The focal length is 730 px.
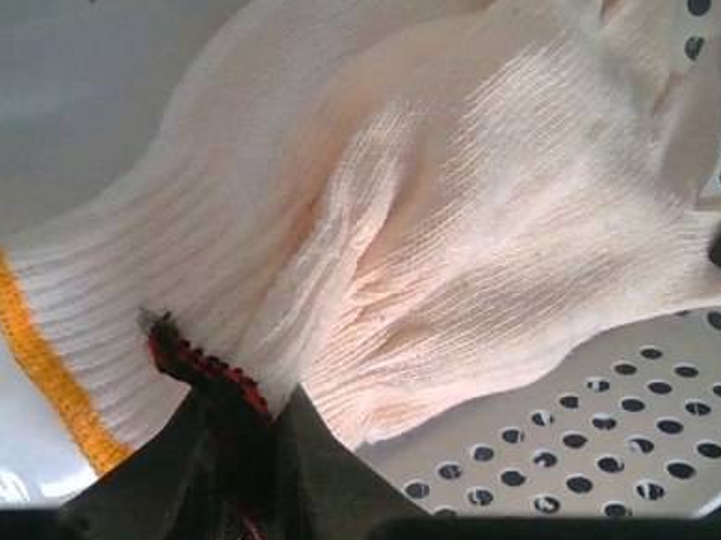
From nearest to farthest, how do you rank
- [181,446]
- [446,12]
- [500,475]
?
1. [181,446]
2. [446,12]
3. [500,475]

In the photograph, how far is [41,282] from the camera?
5.78 inches

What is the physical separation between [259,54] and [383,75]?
0.03 m

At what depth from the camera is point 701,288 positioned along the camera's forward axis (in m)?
0.21

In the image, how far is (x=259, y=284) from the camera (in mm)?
142

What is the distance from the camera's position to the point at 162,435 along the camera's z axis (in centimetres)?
10.4

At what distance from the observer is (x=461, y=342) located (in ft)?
0.55

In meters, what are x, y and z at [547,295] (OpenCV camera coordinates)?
(0.044, 0.006, 0.182)

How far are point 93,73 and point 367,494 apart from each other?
133mm

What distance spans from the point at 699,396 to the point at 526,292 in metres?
0.15

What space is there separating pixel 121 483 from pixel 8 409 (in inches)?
4.79

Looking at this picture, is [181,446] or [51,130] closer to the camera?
[181,446]

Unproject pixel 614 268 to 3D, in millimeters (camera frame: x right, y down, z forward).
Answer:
(63, 0, 194)

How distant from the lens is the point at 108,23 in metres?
0.17

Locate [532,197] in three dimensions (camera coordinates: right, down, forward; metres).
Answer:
(0.037, -0.016, 0.169)

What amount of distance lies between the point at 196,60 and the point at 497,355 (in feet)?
0.34

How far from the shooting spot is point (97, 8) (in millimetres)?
169

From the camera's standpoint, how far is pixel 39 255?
146 millimetres

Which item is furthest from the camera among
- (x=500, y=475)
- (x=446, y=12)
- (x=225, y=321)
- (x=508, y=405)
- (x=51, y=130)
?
(x=508, y=405)

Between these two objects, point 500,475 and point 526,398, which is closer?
point 500,475

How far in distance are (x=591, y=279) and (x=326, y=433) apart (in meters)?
0.10

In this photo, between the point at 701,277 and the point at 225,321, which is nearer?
the point at 225,321

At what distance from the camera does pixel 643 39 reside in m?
0.20
